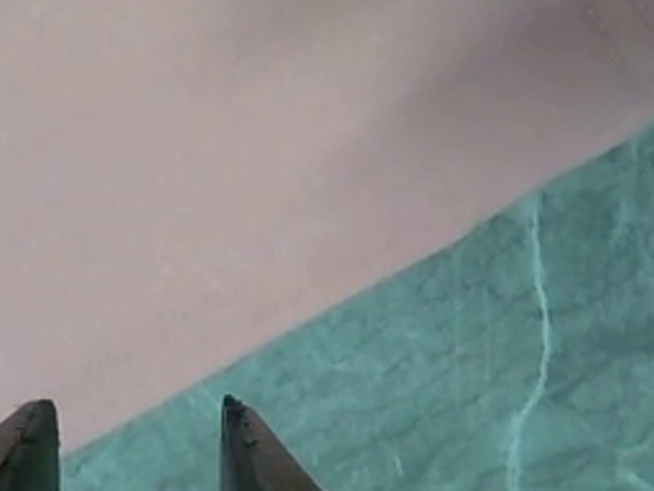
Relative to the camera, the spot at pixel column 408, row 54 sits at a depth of 20.3 cm.
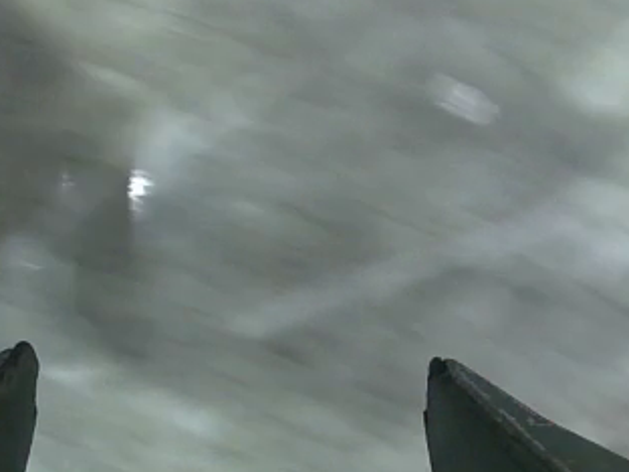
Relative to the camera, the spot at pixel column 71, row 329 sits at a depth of 16.9 cm.
